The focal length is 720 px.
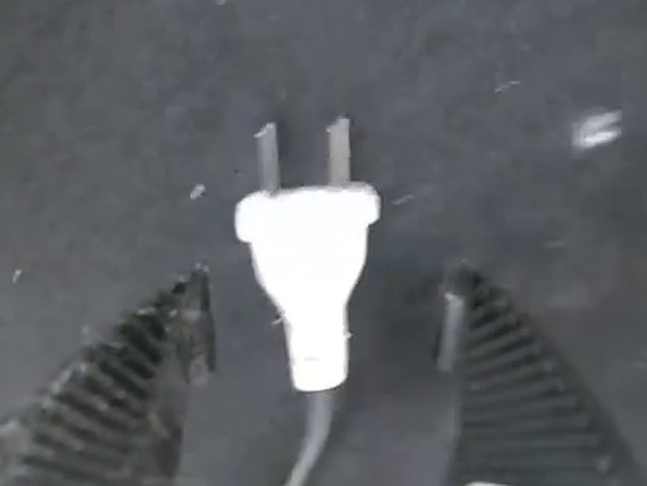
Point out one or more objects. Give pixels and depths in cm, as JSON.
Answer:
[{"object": "white two-prong plug", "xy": [306, 248], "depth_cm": 12.8}]

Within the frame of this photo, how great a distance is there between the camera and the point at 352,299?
14.6cm

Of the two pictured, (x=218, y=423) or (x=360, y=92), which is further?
(x=218, y=423)

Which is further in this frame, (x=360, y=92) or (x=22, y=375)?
(x=22, y=375)

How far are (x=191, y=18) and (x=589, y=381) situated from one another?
0.360 feet

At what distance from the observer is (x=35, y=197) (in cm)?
13.3

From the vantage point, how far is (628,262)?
14.3 centimetres

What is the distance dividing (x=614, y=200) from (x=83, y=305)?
105 mm

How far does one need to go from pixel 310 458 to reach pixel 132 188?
75mm

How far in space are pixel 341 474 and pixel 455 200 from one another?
2.87 inches

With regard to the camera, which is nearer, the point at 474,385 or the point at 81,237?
the point at 474,385

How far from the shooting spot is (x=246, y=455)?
167 mm

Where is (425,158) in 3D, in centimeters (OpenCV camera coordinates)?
(1.9, -1.5, 13.1)

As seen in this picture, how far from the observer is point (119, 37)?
118 mm

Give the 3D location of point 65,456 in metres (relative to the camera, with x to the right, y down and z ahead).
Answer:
(-0.031, 0.026, 0.087)

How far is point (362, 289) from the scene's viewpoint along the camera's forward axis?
14.5cm

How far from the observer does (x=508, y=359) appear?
0.343ft

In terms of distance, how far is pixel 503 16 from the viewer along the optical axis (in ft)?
0.39
